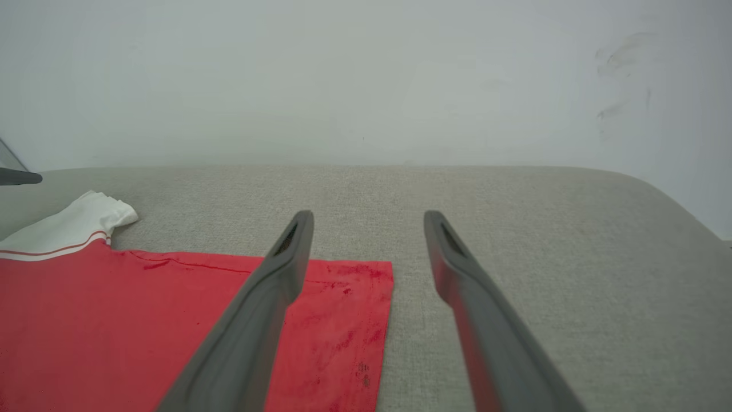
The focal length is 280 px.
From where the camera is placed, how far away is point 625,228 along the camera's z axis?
0.272 m

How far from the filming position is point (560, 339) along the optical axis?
0.615ft

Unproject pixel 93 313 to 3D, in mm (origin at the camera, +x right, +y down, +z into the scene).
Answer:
(-220, 90, 218)

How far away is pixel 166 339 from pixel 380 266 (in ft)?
0.551

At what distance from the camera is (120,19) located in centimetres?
48.2

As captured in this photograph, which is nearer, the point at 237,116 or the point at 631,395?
the point at 631,395

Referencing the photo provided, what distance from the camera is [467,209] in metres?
0.301

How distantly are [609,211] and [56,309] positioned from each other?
53.4 cm

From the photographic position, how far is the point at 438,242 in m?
0.088

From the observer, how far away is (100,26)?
492 millimetres

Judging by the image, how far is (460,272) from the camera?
0.077 m

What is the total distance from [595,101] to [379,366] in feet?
1.847

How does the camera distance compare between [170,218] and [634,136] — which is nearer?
[170,218]

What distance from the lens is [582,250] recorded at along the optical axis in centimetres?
24.9

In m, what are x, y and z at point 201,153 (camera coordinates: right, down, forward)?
(-0.368, -0.112, 0.630)

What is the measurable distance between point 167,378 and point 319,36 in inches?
19.19

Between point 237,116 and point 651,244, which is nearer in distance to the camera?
point 651,244
